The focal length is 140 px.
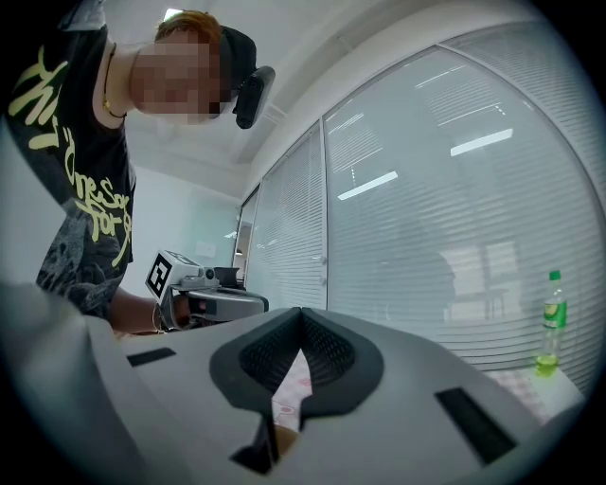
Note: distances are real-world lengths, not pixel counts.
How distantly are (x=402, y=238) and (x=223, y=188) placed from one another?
2.753 m

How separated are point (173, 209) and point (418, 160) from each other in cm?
278.4

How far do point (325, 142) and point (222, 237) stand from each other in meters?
2.078

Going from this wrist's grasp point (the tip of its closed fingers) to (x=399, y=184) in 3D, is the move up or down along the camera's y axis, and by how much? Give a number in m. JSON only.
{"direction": "up", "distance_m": 0.269}

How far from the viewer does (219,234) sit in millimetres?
2142

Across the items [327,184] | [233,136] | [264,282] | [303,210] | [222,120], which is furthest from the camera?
[233,136]

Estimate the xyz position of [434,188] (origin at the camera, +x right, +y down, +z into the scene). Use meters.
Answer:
(0.443, -0.173, 0.375)

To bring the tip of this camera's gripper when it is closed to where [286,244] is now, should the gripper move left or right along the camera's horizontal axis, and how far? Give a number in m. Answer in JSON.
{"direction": "left", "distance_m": 0.121}

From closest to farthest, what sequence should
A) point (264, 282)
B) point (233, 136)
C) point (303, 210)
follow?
point (303, 210) < point (264, 282) < point (233, 136)

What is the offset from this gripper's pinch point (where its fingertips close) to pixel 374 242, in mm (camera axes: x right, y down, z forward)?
(278, -43, 417)

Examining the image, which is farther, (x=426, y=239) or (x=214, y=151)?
(x=214, y=151)

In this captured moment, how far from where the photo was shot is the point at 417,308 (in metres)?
0.356

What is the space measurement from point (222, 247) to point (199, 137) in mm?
2290

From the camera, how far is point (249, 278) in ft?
4.556

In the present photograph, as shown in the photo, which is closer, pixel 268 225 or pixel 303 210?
pixel 303 210

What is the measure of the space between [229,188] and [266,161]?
997 mm

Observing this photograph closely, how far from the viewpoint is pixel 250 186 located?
2231mm

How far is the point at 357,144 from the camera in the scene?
677mm

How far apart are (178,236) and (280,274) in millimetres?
1909

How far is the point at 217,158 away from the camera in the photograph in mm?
2309

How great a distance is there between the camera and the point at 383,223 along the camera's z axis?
0.507 meters

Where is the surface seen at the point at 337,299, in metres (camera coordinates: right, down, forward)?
(0.142, 0.263, 0.585)

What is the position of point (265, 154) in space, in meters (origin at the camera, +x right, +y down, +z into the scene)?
(-0.616, -1.329, 2.011)

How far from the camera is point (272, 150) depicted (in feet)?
5.974

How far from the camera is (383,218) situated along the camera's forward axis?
1.674 ft

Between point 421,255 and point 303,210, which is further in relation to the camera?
point 303,210

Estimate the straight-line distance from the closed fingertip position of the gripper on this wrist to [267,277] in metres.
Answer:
1.060
